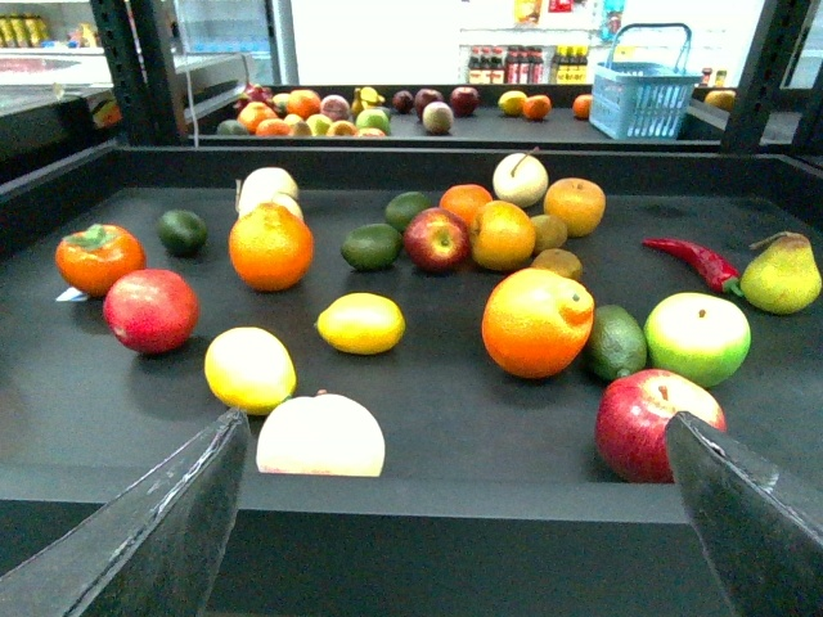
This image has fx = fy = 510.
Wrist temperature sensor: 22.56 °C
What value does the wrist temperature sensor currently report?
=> 22.56 °C
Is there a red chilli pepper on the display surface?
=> Yes, there is a red chilli pepper on the display surface.
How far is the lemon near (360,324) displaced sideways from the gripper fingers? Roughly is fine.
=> From here, 57 mm left.
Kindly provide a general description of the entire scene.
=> The photograph shows a dark display surface in what appears to be a shop, with assorted fruits and some other produce spread across it in shades of red, orange, yellow and green. Further produce lies on another dark surface behind it, with shelves of bottles in the background. Two dark grey gripper jaws extend into the view from the lower edge.
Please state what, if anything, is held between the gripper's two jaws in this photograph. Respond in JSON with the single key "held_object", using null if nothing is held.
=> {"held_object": null}
